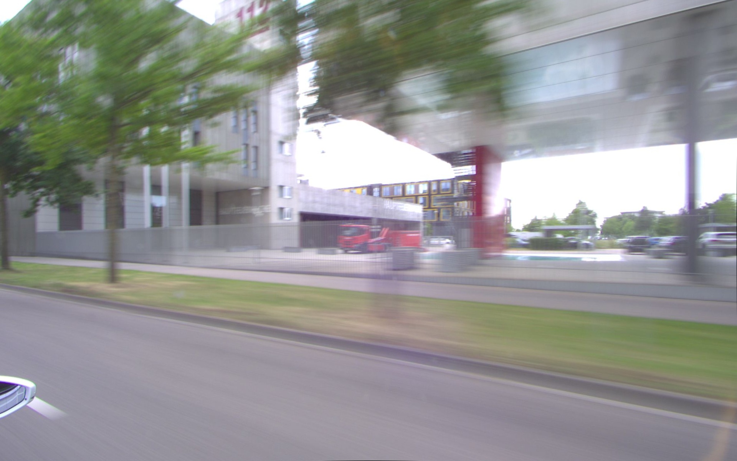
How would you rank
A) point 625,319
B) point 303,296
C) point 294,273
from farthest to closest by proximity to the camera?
point 294,273 > point 303,296 > point 625,319

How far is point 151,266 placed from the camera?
21.1 m

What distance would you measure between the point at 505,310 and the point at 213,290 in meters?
8.08

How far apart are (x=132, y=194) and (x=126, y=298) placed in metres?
36.0

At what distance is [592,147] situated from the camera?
2418 centimetres

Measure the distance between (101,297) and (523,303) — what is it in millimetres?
10565

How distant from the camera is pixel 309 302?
9034 mm

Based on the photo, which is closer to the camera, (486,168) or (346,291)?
(346,291)

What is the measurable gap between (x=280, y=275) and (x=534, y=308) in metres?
10.8

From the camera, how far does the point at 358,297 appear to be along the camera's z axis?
1026 cm

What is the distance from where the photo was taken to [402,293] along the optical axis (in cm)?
1102

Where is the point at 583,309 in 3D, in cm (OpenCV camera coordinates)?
(502, 161, 882)

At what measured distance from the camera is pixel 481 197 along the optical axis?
24.0 meters

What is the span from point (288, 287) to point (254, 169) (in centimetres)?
3148

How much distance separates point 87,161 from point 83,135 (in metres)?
7.26

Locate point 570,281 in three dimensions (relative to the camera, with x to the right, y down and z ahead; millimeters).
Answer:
(6057, 1264, 11350)

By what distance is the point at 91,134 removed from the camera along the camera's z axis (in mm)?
11429

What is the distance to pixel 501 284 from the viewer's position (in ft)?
39.9

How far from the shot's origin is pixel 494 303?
31.3 feet

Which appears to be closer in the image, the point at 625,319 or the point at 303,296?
the point at 625,319

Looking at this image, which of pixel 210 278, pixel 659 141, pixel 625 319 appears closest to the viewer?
pixel 625 319

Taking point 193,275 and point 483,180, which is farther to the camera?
point 483,180

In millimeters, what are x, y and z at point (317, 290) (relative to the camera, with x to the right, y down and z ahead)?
(-1564, 1551, 11464)
